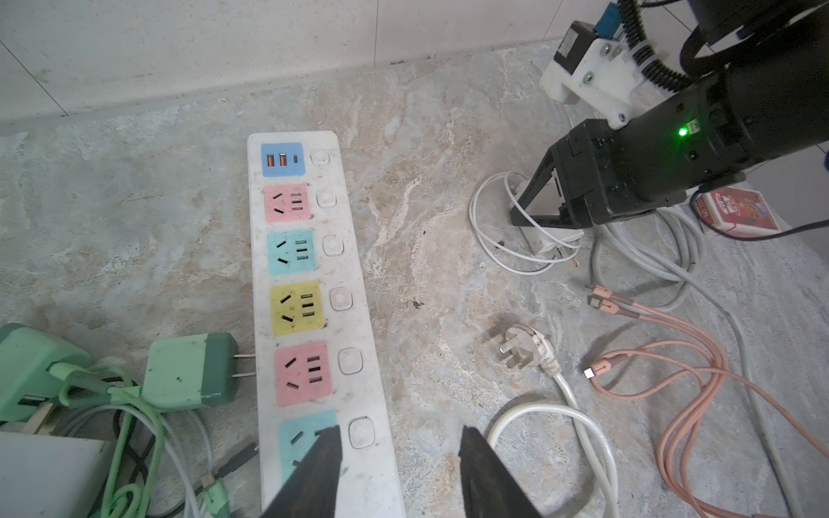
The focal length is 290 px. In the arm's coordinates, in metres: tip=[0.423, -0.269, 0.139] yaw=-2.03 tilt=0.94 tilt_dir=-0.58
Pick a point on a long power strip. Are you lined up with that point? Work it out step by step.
Long power strip: pixel (333, 325)
Where the gripper would land if lowered straight down: (372, 437)
Offset right in the picture ≈ -0.030 m
Offset up in the picture ≈ 0.065 m
Picture right, in the arm's axes = (cos(yaw), sin(yaw)) = (cos(-2.03), sin(-2.03)) = (-0.443, -0.896)
Picture up, in the arm's axes = (-sin(yaw), cos(yaw)) = (0.896, -0.443)
Move = offset right * picture right + offset up * picture up = -0.030 * (-0.443, -0.896) + 0.065 * (0.896, -0.443) = (0.072, -0.002) m
Target = tip + move = (0.423, -0.269) + (0.072, -0.002) = (0.495, -0.271) m
Distance to move = sqrt(0.072^2 + (-0.002)^2) = 0.072 m
Lined up (within 0.02 m)? 0.072 >= 0.02, so no
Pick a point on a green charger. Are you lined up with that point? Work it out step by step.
Green charger: pixel (188, 372)
Where the gripper would land if lowered straight down: (372, 437)
Offset right in the picture ≈ -0.115 m
Offset up in the picture ≈ 0.035 m
Picture right, in the arm's axes = (cos(yaw), sin(yaw)) = (cos(-2.03), sin(-2.03)) = (-0.443, -0.896)
Picture up, in the arm's axes = (-sin(yaw), cos(yaw)) = (0.896, -0.443)
Move = offset right * picture right + offset up * picture up = -0.115 * (-0.443, -0.896) + 0.035 * (0.896, -0.443) = (0.082, 0.088) m
Target = tip + move = (0.423, -0.269) + (0.082, 0.088) = (0.505, -0.181) m
Distance to move = sqrt(0.082^2 + 0.088^2) = 0.120 m
Lined up (within 0.02 m)? 0.120 >= 0.02, so no
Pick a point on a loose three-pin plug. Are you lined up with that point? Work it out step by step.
Loose three-pin plug: pixel (525, 348)
Where the gripper would land if lowered straight down: (372, 437)
Offset right in the picture ≈ 0.123 m
Offset up in the picture ≈ 0.058 m
Picture right, in the arm's axes = (cos(yaw), sin(yaw)) = (cos(-2.03), sin(-2.03)) = (-0.443, -0.896)
Picture up, in the arm's axes = (-sin(yaw), cos(yaw)) = (0.896, -0.443)
Move = offset right * picture right + offset up * picture up = 0.123 * (-0.443, -0.896) + 0.058 * (0.896, -0.443) = (-0.003, -0.136) m
Target = tip + move = (0.423, -0.269) + (-0.003, -0.136) = (0.420, -0.405) m
Distance to move = sqrt((-0.003)^2 + (-0.136)^2) = 0.136 m
Lined up (within 0.02 m)? 0.136 >= 0.02, so no
